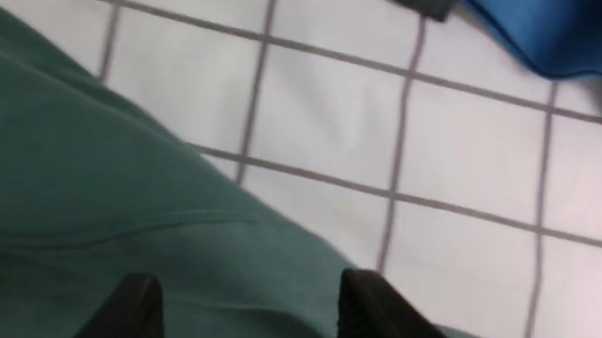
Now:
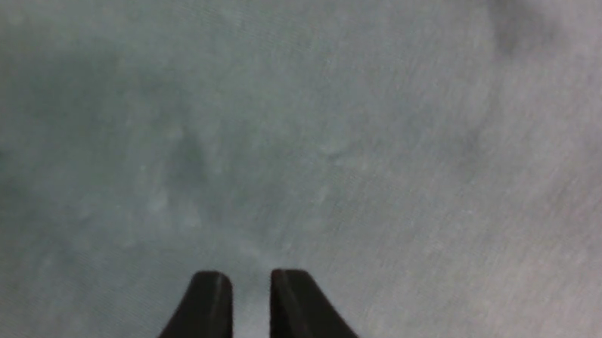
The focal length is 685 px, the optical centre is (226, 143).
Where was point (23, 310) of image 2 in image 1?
out of view
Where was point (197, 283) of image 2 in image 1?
on the gripper
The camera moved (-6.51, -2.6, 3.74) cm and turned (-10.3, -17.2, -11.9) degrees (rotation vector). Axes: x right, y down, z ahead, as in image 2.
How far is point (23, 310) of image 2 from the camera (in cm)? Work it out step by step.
Match in image 1: out of view, so can't triangulate
Estimated depth ≈ 18.1 cm
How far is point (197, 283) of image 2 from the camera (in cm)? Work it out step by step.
Match in image 1: it moves with the camera, so can't triangulate
Estimated depth ≈ 11.0 cm
